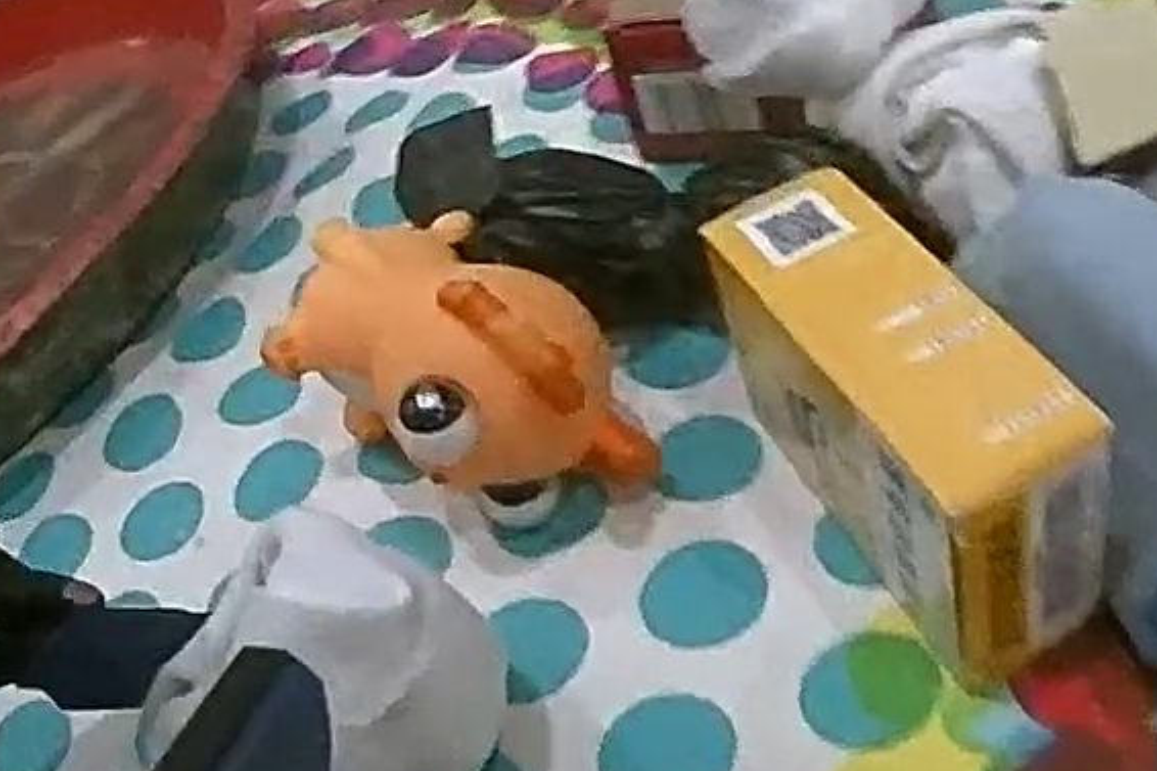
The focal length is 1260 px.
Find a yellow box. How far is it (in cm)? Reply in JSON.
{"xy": [969, 471], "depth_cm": 18.1}
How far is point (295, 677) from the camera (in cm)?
10.9
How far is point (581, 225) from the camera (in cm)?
28.6
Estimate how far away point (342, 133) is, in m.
0.394
